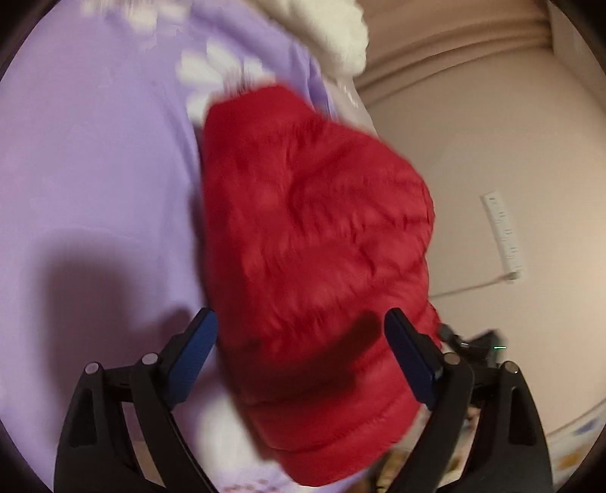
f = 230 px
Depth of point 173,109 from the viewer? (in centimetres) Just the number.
17.2
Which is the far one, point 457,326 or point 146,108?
point 457,326
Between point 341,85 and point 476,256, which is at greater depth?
point 476,256
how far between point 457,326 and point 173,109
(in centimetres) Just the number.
110.4
